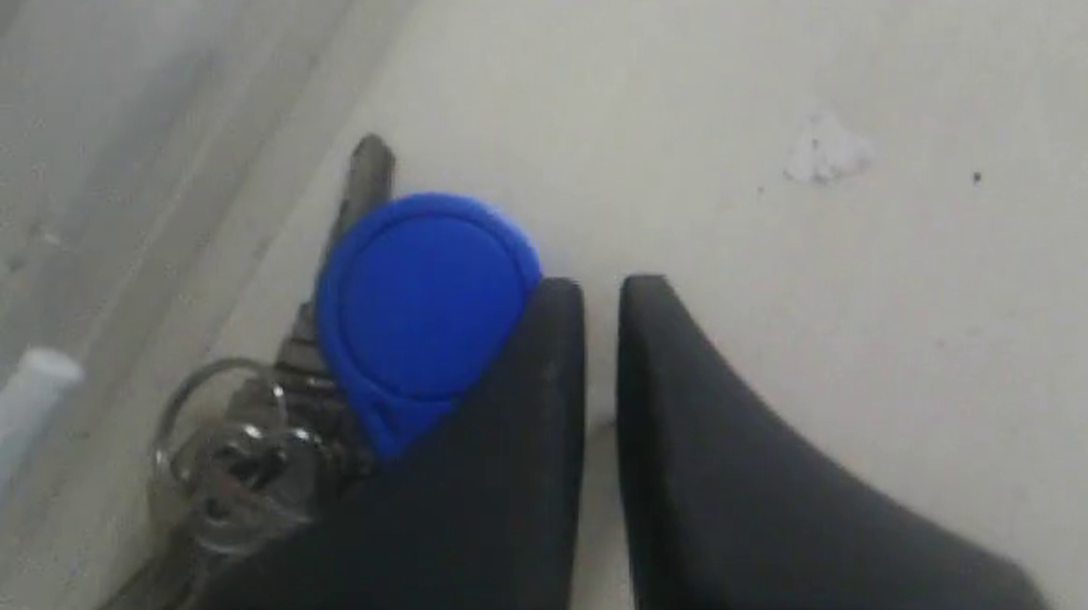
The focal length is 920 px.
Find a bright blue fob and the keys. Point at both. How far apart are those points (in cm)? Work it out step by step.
Bright blue fob: pixel (422, 302), depth ≈ 12.8 cm
Keys: pixel (246, 448), depth ≈ 12.7 cm
Difference across the image ≈ 3.1 cm
Depth difference = 12.8 − 12.7 = 0.1 cm
Total distance = √(difference across the image² + depth difference²) = √(3.1² + 0.1²) = 3.1 cm
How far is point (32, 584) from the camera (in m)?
0.13
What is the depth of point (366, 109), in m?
0.14
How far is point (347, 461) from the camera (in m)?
0.13
